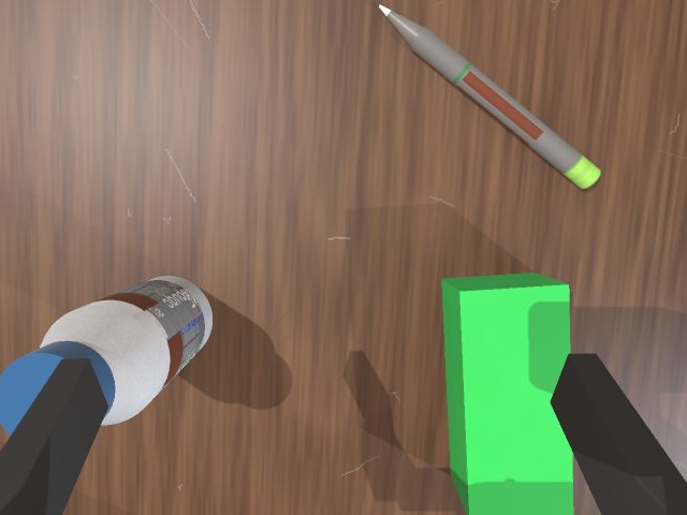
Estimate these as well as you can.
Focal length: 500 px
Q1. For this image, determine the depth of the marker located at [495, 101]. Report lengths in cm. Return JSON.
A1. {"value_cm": 23.0}

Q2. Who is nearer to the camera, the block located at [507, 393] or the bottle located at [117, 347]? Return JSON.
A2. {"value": "bottle"}

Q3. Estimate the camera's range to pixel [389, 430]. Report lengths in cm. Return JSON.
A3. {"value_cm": 25.8}

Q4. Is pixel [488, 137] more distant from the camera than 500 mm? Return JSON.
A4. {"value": false}

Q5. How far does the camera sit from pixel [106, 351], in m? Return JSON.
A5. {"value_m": 0.158}

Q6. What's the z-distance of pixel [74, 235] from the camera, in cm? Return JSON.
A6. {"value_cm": 24.5}

